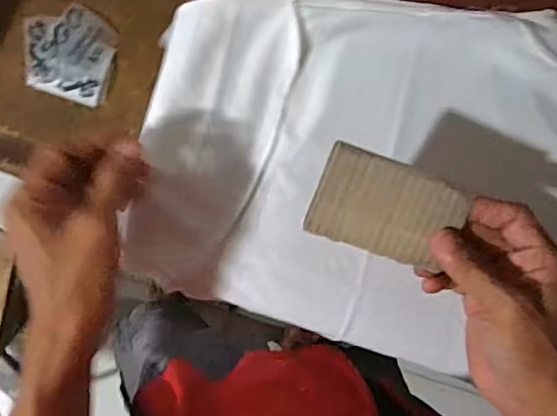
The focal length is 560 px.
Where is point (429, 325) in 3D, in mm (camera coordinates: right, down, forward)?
(113, 88, 421)

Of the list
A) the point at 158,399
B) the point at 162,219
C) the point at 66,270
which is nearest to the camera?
the point at 66,270

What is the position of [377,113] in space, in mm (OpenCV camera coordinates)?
(74, -71, 420)

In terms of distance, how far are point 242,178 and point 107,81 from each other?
21.9cm

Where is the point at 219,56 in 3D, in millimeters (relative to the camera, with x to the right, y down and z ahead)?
(-43, -112, 408)

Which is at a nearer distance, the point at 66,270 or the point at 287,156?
the point at 66,270

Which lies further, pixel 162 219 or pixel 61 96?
pixel 61 96

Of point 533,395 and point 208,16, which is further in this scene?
point 208,16

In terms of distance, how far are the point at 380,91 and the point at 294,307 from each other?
174mm

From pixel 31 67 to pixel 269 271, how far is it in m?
0.31

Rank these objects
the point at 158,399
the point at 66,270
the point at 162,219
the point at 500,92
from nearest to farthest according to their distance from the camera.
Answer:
the point at 66,270 → the point at 162,219 → the point at 500,92 → the point at 158,399

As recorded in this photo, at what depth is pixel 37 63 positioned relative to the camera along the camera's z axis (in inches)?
20.61

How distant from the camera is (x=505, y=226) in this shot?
0.34m

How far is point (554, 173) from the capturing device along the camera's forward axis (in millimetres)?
434

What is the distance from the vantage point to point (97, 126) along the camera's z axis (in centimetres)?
54.3

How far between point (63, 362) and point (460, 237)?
24.4cm

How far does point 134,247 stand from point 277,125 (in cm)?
13.5

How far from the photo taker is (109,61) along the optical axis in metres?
0.54

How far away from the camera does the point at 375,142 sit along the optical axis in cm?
41.8

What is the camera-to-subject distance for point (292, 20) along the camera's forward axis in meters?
0.41

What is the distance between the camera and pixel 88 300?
310mm

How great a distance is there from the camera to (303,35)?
0.41m

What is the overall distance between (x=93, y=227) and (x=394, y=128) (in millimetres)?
231
